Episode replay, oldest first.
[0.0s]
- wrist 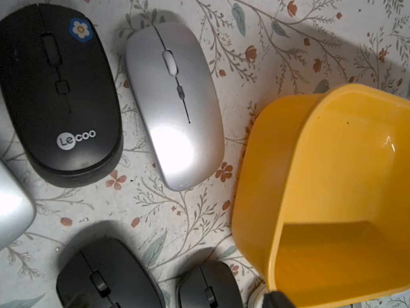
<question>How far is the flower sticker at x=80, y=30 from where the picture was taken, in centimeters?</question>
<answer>roughly 14.9 cm</answer>
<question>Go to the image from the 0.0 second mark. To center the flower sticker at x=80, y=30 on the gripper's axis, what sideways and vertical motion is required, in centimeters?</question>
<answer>left by 5.2 cm, then up by 7.7 cm</answer>
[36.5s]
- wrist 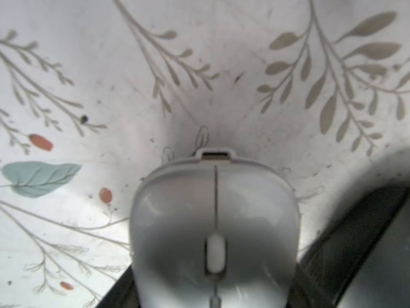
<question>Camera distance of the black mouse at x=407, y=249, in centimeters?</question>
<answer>roughly 7.7 cm</answer>
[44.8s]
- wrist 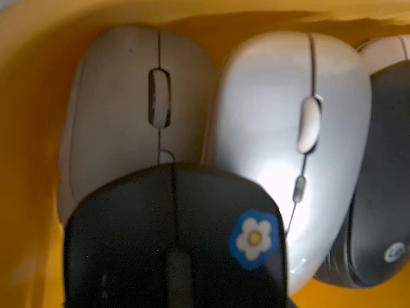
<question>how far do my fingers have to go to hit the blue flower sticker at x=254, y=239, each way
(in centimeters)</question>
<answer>right by 1.8 cm, then up by 4.4 cm, then back by 1.6 cm</answer>
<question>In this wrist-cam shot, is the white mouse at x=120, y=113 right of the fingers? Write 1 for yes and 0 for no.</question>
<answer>0</answer>
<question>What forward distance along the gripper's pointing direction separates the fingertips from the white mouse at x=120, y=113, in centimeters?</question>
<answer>roughly 1.6 cm</answer>
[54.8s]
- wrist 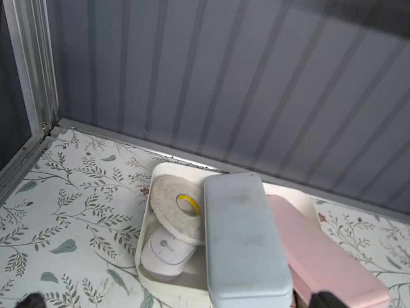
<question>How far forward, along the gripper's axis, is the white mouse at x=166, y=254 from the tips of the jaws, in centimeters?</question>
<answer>roughly 18.6 cm</answer>
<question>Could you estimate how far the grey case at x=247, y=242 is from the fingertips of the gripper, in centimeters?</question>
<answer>roughly 24.1 cm</answer>
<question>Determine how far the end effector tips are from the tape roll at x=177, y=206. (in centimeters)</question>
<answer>roughly 29.0 cm</answer>
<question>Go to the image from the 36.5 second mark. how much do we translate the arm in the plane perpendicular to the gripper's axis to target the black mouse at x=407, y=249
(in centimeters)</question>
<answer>right by 7.6 cm, then up by 2.1 cm</answer>
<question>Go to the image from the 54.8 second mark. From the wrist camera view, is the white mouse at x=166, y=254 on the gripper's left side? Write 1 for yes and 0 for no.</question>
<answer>1</answer>
